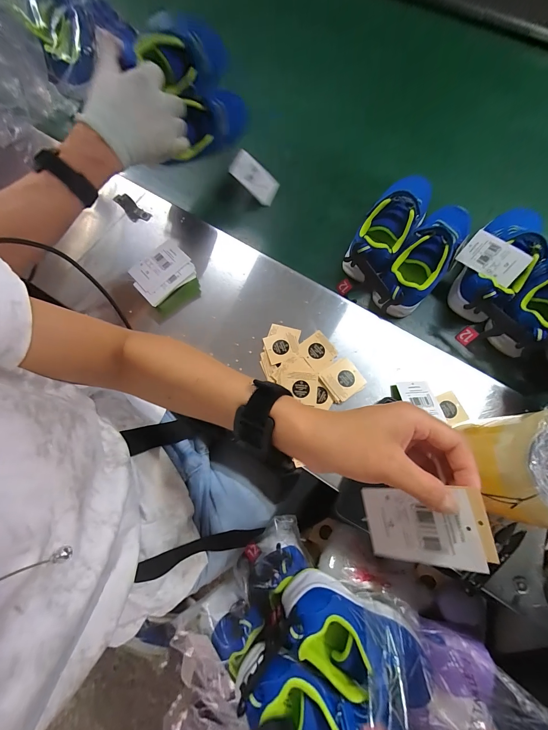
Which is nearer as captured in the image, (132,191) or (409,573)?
(409,573)

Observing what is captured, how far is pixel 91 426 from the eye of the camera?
10.26 inches

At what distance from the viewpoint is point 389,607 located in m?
0.374

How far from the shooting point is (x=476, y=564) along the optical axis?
18.2cm

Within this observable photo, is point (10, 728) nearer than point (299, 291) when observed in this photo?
Yes

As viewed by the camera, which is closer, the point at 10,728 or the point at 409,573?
the point at 10,728

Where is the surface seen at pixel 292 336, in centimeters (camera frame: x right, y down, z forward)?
(2.6, -4.1, 40.7)

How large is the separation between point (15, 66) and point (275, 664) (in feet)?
3.514

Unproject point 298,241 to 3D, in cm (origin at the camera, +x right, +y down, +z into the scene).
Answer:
(4.6, -23.5, 54.2)

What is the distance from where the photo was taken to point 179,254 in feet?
1.400

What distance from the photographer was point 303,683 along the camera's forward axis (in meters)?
0.309

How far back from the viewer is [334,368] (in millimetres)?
388

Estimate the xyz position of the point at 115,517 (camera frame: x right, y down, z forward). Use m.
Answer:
(-0.138, 0.133, 0.250)

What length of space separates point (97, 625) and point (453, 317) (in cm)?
57.3

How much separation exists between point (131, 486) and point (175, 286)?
0.271 m

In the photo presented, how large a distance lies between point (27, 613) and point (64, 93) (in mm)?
878

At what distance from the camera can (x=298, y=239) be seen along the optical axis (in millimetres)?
541

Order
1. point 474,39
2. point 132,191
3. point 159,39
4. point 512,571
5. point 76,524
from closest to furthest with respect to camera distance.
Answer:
1. point 76,524
2. point 512,571
3. point 159,39
4. point 132,191
5. point 474,39

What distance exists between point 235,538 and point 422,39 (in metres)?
1.373

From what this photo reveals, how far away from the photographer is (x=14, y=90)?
55.3 centimetres

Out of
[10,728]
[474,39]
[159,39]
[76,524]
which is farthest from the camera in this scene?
[474,39]

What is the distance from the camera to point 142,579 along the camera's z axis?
0.323 meters

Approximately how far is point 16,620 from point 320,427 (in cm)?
20.8
